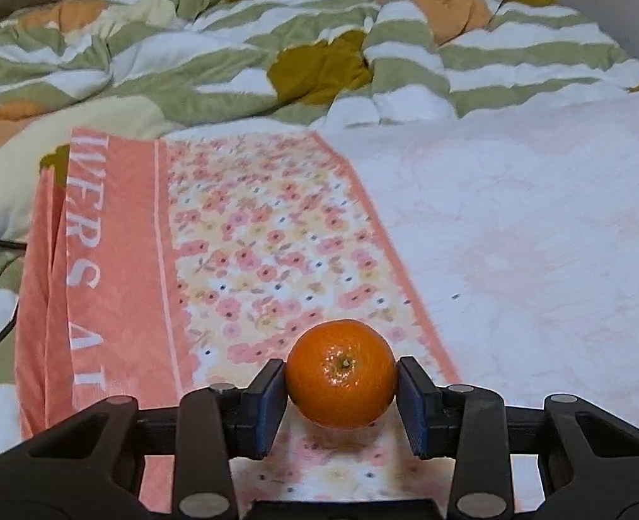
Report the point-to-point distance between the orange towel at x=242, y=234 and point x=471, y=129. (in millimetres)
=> Roughly 176mm.
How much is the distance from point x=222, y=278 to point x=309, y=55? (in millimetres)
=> It's about 538mm.
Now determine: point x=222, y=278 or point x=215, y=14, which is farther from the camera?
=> The farther one is point x=215, y=14.
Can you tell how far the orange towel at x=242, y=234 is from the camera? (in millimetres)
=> It's about 242mm away.
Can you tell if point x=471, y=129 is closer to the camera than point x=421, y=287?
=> No
